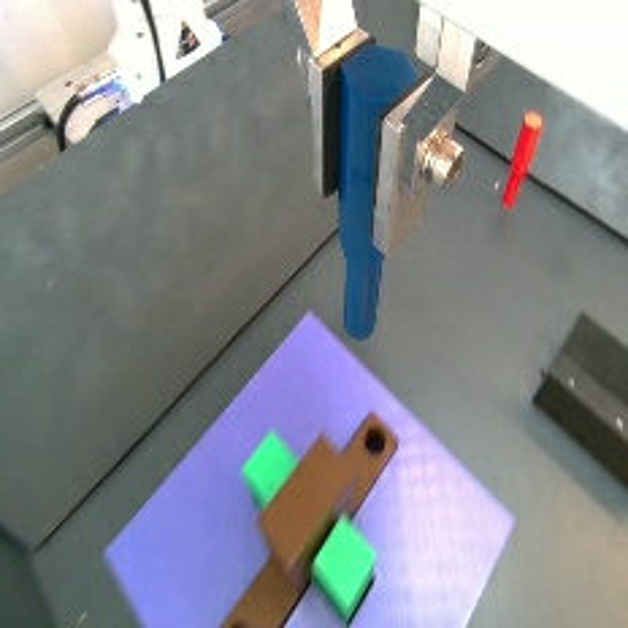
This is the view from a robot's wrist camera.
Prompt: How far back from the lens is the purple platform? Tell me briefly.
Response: About 332 mm from the camera.

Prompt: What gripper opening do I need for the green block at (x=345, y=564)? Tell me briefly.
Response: It's about 34 mm across.

